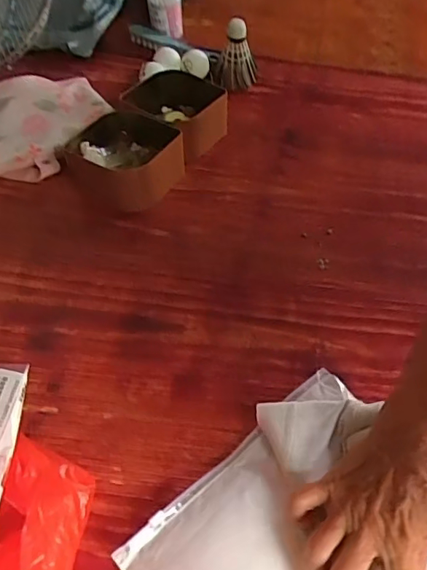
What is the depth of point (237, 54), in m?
0.670
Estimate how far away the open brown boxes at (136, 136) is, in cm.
61.0
